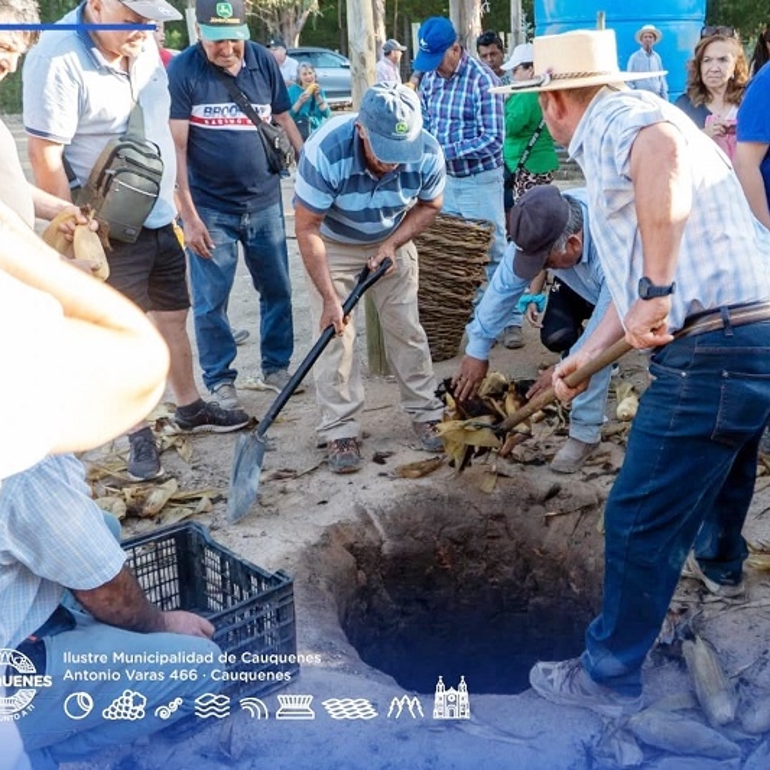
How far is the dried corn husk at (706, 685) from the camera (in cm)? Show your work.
Edges: (694, 636), (726, 724)
Physical size ~ 29.4 cm
Size in pixels = sqrt((726 - 694)**2 + (724 - 636)**2) = 94 px
Focal length ~ 950 px
Depth = focal length * physical size / size in pixels = 950 * 29.4 / 94 = 297.1 cm
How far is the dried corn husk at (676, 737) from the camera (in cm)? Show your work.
Edges: (626, 721), (741, 750)
Physical size ~ 33.9 cm
Size in pixels = sqrt((741 - 626)**2 + (750 - 721)**2) = 119 px
Depth = focal length * physical size / size in pixels = 950 * 33.9 / 119 = 270.6 cm
